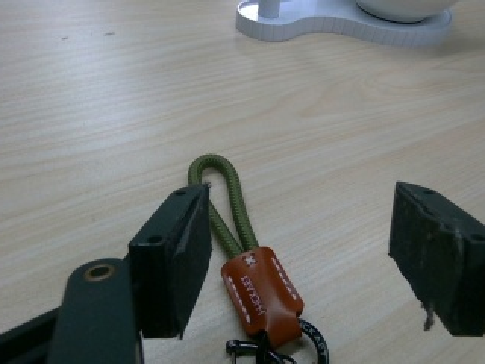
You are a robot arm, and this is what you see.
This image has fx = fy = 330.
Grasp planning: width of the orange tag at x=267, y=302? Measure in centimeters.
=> The physical width of the orange tag at x=267, y=302 comes out to 2.3cm.
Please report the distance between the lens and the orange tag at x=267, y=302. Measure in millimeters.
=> The range from the camera to the orange tag at x=267, y=302 is 124mm.
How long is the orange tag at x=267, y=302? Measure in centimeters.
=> The actual length of the orange tag at x=267, y=302 is close to 3.8cm.
